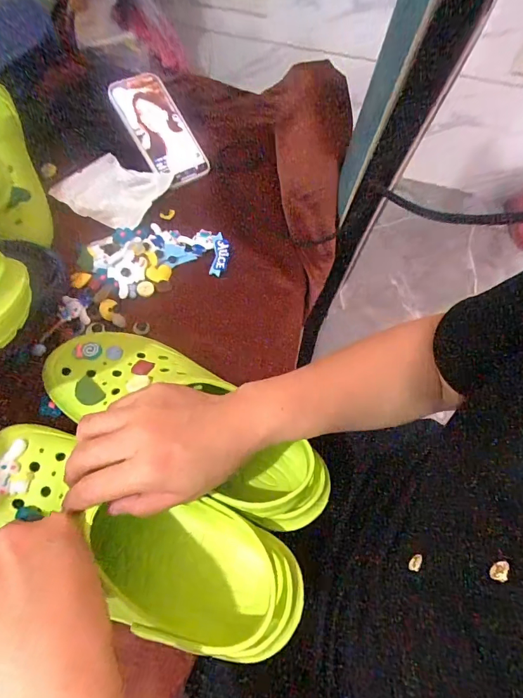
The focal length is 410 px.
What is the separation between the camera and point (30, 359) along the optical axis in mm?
430

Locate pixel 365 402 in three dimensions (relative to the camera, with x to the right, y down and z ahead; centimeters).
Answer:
(9.5, 4.9, 37.3)

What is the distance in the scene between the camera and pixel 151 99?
59.6cm

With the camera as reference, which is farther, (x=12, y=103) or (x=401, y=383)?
(x=12, y=103)

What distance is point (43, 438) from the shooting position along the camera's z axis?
0.347 m

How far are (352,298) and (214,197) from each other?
92.0 cm

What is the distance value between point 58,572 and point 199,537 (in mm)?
126

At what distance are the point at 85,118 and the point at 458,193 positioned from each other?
1.536m

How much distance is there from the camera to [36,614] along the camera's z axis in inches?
8.49

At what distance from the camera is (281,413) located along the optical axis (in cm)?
32.1

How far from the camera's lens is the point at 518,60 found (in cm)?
114.3

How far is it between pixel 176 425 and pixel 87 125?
0.506 metres

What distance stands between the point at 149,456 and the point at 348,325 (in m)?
1.299

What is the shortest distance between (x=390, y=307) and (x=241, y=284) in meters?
1.068

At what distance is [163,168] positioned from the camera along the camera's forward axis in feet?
1.922

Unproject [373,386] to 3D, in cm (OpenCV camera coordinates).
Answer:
(10.3, 3.4, 37.3)

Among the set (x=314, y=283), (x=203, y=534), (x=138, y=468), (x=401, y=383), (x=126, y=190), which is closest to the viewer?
(x=138, y=468)

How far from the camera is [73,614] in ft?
0.726

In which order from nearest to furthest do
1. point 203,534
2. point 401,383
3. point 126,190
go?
point 203,534
point 401,383
point 126,190

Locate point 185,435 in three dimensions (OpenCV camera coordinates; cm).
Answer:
(-5.3, 6.1, 28.6)

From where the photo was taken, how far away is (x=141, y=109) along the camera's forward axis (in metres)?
0.589

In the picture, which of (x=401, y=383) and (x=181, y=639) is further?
(x=401, y=383)

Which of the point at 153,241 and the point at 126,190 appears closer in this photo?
the point at 153,241
